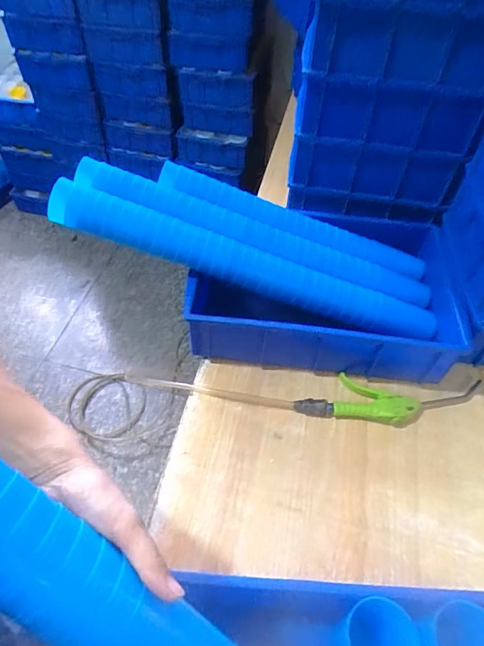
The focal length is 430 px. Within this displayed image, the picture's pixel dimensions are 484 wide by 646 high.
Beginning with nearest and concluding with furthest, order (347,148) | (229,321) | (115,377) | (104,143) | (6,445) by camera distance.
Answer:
(6,445) → (229,321) → (347,148) → (115,377) → (104,143)

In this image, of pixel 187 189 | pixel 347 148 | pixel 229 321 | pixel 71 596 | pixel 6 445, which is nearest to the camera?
pixel 71 596

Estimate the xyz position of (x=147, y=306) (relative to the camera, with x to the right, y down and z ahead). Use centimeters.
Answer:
(-36.9, -6.6, 168.9)

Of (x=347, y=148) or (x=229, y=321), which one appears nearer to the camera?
(x=229, y=321)

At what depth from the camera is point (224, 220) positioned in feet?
2.176

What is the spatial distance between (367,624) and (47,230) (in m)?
1.829

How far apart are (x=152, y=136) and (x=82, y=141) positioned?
0.916 ft

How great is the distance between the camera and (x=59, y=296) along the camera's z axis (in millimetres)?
1687

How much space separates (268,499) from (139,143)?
4.790 ft

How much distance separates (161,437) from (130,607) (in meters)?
1.108

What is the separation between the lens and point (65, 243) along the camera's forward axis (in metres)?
1.818

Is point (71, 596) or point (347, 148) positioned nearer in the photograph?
point (71, 596)

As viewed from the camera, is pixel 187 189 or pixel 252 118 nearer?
pixel 187 189

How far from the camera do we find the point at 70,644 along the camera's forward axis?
0.261 meters

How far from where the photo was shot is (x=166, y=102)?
1.455 m

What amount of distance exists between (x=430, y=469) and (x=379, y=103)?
55.0cm

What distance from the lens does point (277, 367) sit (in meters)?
0.671

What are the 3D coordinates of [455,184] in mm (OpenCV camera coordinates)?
(366, -237, 744)

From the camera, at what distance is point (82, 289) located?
5.679ft

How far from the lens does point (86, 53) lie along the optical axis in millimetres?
1294

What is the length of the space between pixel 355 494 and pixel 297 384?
170mm

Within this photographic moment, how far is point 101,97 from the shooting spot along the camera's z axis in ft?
4.689

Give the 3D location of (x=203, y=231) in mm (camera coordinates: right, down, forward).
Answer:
(-56, -133, 629)
